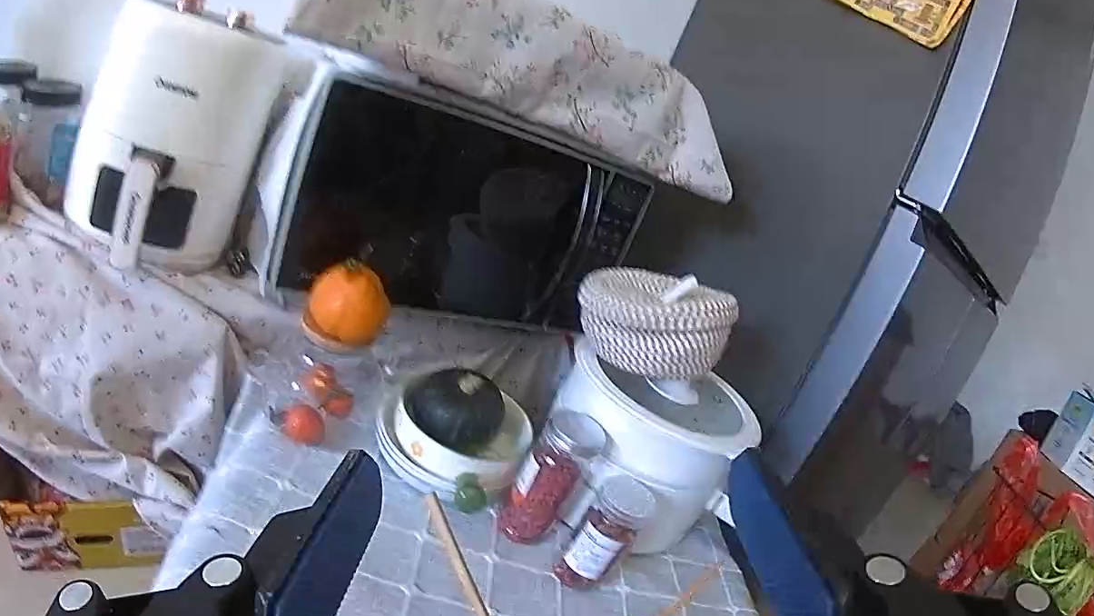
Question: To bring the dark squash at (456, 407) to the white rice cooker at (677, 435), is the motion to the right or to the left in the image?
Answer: right

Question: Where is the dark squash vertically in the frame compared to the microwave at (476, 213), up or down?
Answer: down

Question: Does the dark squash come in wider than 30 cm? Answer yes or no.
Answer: no

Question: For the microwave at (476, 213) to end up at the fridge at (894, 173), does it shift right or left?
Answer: right

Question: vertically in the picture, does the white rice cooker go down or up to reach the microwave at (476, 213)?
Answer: up

